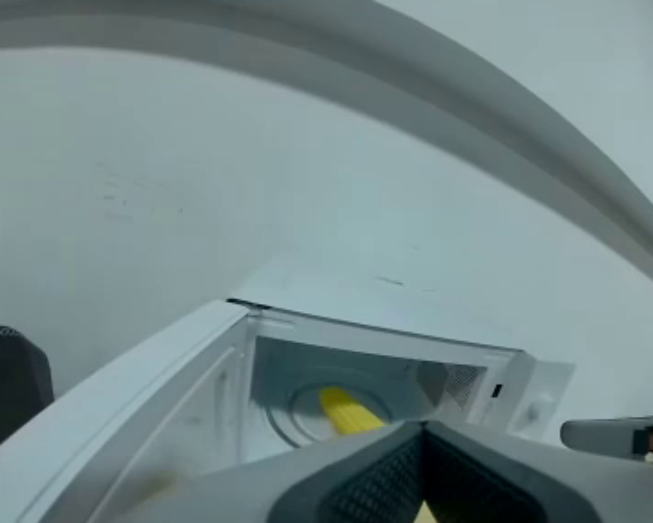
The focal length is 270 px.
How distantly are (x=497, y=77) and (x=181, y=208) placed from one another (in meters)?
0.77

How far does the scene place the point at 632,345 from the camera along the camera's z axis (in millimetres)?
726

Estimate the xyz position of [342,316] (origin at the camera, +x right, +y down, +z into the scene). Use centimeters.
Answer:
(1.5, 5.6, 28.2)

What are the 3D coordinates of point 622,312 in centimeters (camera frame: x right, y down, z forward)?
(122.2, 19.3, 70.5)

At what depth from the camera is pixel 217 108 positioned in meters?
0.62

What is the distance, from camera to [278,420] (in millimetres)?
391

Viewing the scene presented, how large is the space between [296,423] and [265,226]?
42.2cm

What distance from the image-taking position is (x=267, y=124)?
2.067ft

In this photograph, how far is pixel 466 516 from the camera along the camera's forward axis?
61mm

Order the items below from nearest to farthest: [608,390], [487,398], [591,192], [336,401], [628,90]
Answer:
1. [487,398]
2. [336,401]
3. [628,90]
4. [591,192]
5. [608,390]

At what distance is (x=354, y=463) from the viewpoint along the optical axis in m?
0.07

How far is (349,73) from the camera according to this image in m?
0.62

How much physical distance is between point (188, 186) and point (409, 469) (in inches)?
27.56

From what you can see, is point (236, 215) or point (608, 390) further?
point (608, 390)

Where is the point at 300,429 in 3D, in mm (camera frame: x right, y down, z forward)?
(-51, 245, 377)

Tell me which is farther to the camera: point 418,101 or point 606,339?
point 606,339

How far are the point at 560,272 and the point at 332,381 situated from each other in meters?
0.79

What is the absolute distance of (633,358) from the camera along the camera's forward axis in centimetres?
73.5

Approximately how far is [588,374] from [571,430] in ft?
3.42

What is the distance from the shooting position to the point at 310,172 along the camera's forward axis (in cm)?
64.2

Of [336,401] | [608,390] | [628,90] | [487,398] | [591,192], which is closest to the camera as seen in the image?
[487,398]

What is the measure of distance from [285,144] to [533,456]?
2.245ft

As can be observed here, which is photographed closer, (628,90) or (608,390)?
(628,90)
